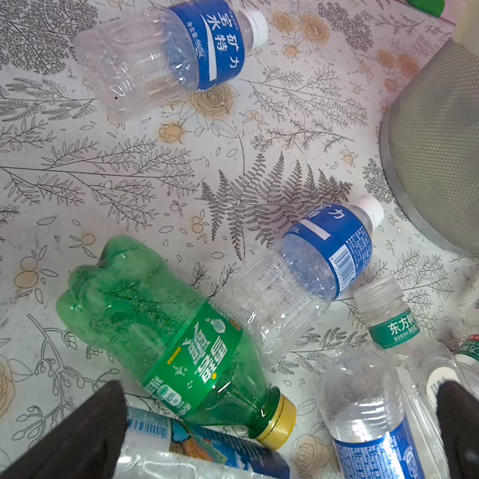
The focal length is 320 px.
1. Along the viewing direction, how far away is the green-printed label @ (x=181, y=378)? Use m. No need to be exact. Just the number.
0.18
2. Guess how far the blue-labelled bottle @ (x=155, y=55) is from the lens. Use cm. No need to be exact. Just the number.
23
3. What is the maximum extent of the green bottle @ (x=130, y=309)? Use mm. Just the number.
161
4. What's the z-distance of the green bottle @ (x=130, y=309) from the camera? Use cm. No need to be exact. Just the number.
18
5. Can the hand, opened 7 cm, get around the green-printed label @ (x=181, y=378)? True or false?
true
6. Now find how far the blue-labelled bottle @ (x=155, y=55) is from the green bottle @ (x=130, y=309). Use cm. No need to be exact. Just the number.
17
